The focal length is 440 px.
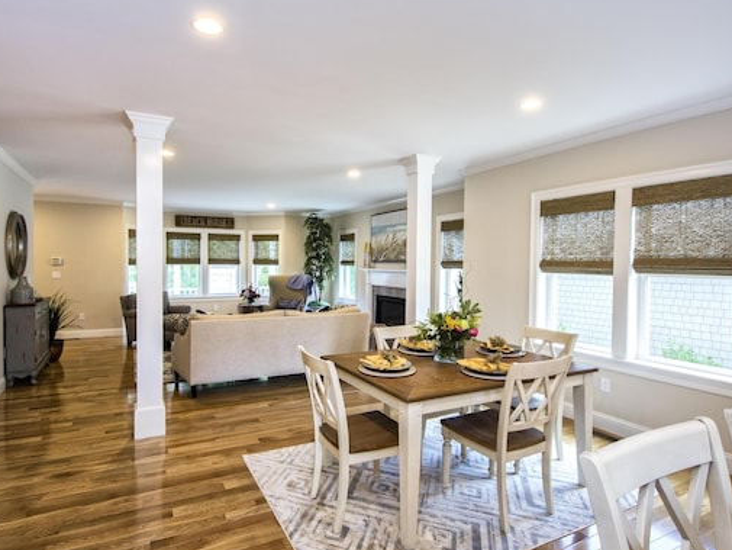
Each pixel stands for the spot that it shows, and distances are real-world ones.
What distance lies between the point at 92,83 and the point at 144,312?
1.55m

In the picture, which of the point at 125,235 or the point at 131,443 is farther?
the point at 125,235

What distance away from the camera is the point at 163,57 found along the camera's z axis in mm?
2284

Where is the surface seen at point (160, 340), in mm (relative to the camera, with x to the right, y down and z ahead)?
(-1569, 497, 3328)

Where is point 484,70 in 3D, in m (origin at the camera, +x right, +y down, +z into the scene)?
(0.65, -1.13, 2.49)

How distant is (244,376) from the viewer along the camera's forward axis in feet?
15.1

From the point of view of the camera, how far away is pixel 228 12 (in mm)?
1879

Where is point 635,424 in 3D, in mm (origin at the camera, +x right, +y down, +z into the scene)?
(2095, 1165, 3533)

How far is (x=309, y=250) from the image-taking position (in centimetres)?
906

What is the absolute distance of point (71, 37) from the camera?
2.06 m

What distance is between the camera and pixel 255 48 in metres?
2.20

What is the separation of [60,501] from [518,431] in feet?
8.60

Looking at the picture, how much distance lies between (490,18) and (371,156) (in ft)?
8.27

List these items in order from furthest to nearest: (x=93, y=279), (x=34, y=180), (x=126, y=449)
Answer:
1. (x=93, y=279)
2. (x=34, y=180)
3. (x=126, y=449)

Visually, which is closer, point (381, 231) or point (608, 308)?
point (608, 308)

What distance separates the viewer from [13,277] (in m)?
4.81

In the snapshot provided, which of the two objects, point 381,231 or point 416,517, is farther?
point 381,231

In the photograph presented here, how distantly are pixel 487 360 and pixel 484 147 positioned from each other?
2224mm

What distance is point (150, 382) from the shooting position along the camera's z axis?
330 cm

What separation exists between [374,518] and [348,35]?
2460mm

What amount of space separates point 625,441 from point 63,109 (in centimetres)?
372

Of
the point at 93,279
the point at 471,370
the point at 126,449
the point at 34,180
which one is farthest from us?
the point at 93,279

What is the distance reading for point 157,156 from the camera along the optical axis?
328 centimetres
